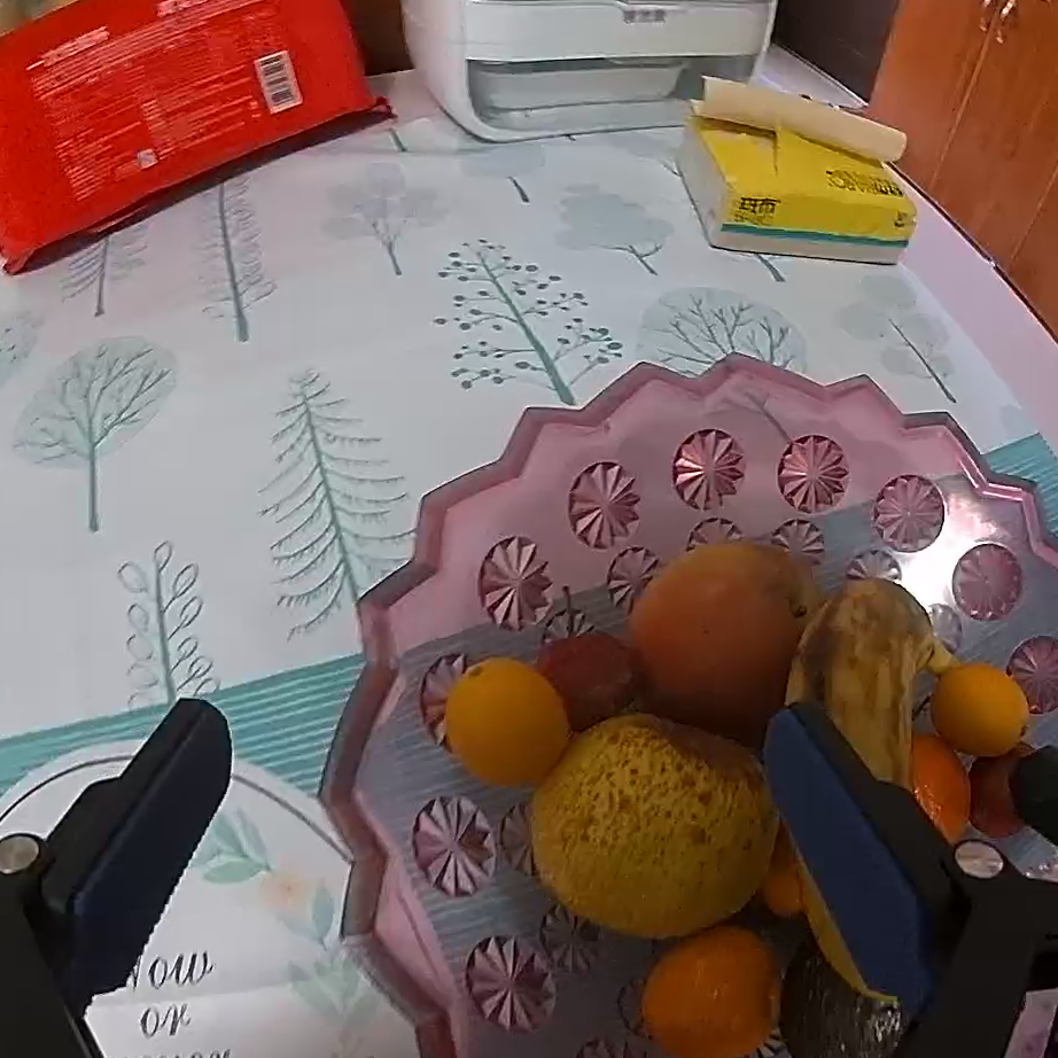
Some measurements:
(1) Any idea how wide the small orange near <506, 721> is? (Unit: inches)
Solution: roughly 1.4in
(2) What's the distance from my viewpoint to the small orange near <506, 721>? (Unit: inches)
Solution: The depth is 7.2in.
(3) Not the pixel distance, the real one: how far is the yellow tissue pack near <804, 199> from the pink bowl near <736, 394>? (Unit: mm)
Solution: roughly 200mm
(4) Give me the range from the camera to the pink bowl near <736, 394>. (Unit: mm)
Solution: 243mm.
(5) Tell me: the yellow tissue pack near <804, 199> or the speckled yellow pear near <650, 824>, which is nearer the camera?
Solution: the speckled yellow pear
